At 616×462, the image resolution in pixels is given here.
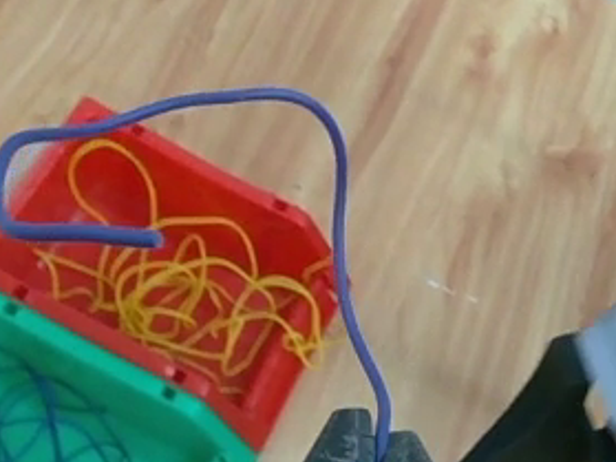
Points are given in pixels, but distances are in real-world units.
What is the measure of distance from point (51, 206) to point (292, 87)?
196 millimetres

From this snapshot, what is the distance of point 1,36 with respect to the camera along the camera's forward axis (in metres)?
0.64

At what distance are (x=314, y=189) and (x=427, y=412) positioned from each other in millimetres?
162

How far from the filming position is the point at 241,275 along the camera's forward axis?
574 mm

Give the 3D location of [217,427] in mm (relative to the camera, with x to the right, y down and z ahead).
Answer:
(-46, 102, 491)

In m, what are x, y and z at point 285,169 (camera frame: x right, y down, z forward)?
(-0.013, -0.039, 0.633)

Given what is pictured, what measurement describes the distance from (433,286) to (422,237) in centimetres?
3.5

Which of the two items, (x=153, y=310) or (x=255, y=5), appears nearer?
(x=153, y=310)

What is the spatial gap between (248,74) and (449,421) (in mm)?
267

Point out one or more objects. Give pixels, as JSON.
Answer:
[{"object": "single purple cable", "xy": [338, 222]}]

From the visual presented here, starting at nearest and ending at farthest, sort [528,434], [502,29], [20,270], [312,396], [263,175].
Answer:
1. [528,434]
2. [20,270]
3. [312,396]
4. [263,175]
5. [502,29]

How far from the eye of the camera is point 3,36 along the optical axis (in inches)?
25.02

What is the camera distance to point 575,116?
27.32 inches

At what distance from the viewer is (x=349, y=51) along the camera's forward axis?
2.228 feet

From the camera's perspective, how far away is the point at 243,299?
0.56m

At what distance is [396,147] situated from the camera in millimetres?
655

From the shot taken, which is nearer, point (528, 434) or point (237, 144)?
point (528, 434)

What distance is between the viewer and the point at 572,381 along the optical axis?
33.5cm
